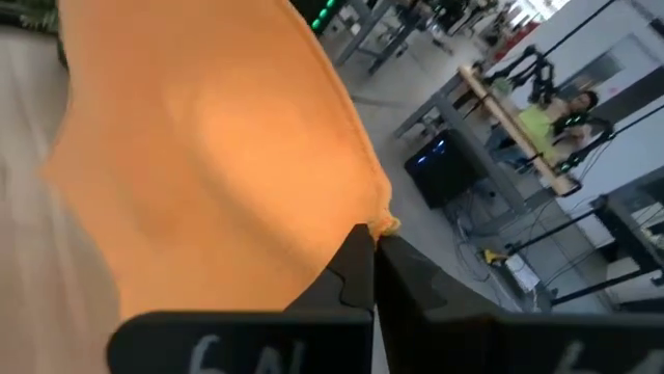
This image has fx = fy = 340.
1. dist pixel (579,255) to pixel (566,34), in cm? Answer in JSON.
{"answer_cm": 222.2}
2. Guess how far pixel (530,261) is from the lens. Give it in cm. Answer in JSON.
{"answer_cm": 316.5}
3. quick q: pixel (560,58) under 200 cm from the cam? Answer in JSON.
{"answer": false}
